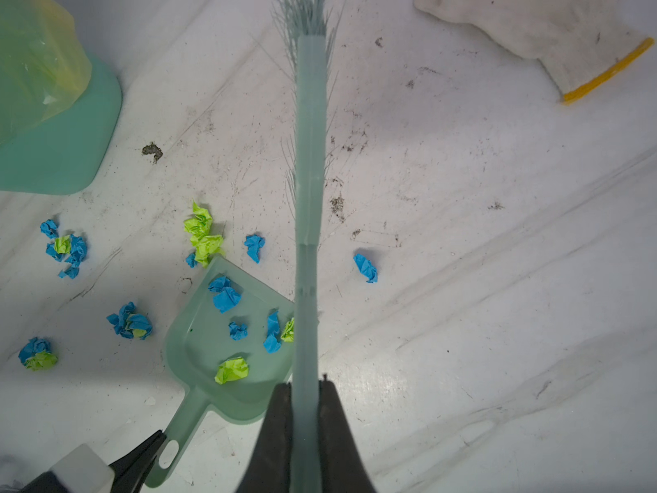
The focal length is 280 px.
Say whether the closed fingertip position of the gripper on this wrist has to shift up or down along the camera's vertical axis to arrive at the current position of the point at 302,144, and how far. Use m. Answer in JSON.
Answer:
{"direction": "up", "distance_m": 0.079}

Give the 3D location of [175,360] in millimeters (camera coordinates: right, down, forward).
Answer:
(-177, 123, 308)

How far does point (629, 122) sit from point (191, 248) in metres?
0.461

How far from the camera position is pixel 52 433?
0.376 metres

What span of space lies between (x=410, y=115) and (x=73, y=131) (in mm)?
383

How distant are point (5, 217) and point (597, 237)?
2.471 feet

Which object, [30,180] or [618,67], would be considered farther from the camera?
[30,180]

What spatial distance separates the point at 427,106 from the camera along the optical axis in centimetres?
29.6

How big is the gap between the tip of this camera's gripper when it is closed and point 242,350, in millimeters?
256

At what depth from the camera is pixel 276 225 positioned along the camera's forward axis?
32.1cm

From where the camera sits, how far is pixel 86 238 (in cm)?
36.0

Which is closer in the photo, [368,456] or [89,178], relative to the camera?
[368,456]

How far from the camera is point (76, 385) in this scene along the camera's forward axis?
368 millimetres

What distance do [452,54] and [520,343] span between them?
0.278 metres

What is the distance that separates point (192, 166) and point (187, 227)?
7.4cm

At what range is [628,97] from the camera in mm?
274

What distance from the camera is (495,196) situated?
0.953ft

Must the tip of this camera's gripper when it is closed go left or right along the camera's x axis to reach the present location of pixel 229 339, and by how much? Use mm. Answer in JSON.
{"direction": "left", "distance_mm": 109}

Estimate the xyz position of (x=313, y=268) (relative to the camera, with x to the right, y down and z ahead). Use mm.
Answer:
(-6, 7, 96)

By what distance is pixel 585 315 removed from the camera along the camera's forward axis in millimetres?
283

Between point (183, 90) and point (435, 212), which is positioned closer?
point (435, 212)

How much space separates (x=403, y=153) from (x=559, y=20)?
6.60 inches

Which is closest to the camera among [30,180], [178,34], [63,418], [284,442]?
[284,442]

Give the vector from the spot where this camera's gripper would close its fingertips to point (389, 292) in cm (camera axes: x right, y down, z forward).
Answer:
(7.4, -0.2, 21.1)

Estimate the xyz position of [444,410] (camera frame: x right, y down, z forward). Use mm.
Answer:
(117, 157, 302)

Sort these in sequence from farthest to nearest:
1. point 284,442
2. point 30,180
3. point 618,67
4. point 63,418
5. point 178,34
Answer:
point 63,418
point 178,34
point 30,180
point 618,67
point 284,442

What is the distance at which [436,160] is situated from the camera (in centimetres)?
29.6
